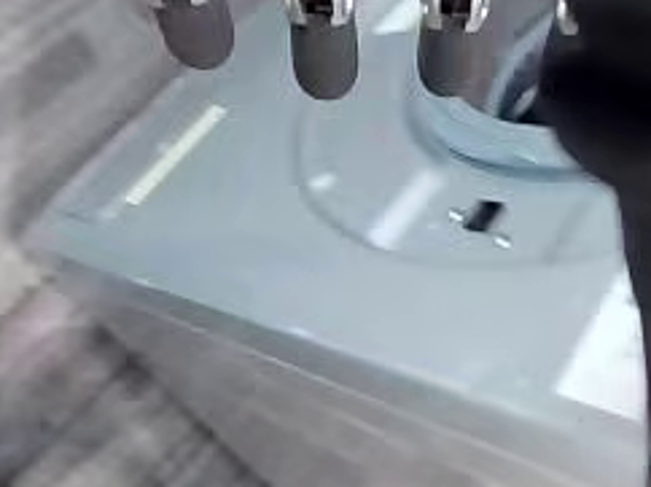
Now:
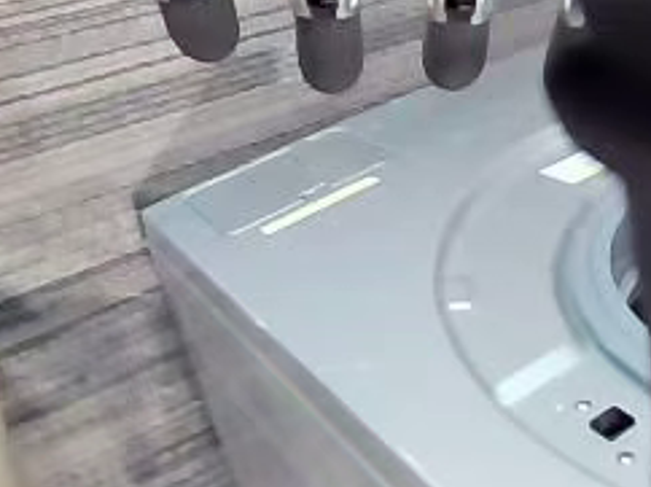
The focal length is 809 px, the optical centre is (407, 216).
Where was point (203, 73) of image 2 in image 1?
[17, 84]
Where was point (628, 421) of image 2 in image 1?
[496, 206]
